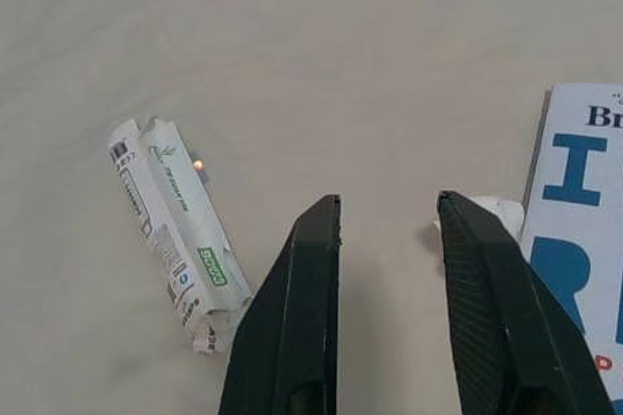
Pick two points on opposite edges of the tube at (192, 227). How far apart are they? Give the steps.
True size ~ 3.7 cm
Endpoints: (150, 246), (218, 217)
Size in the image = sqrt((218 - 150)**2 + (246 - 217)**2) = 74 px
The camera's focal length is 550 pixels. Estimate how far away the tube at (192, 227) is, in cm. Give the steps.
Depth = focal length * true size / size in the image = 550 * 3.7 / 74 = 27.5 cm
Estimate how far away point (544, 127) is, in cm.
27.8
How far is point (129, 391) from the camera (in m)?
0.255
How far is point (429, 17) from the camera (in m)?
0.342
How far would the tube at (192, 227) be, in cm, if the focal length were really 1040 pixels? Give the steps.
Depth = focal length * true size / size in the image = 1040 * 3.7 / 74 = 52.0 cm
